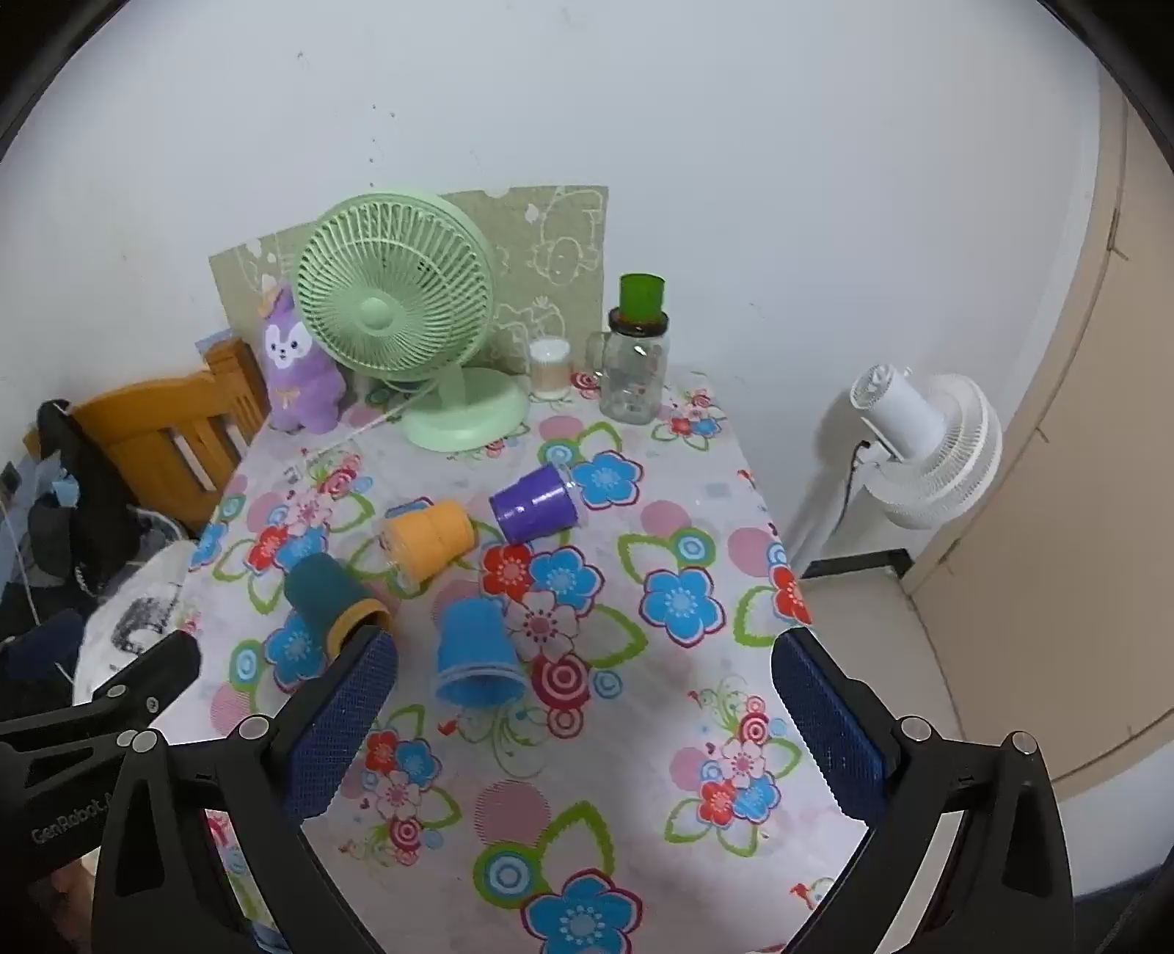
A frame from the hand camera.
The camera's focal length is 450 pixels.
To move the view from the purple plush toy over to the blue cup at (486, 650), should the frame pan left or right? -> Right
From the camera's spot, on which side of the purple cup at (532, 508) should I tell someone to look for the purple plush toy, right or left? -> Left
Leaving out the nearer of the purple plush toy and the blue cup at (486, 650) to the camera, is the blue cup at (486, 650) the one left? -> No
Suppose two copies of the green fan slid sideways at the same speed in opposite directions. Which way, right or left, is the one that exits the photo first going? -> Left
Which half of the photo should I crop off to remove the green fan, right or left? -> Left
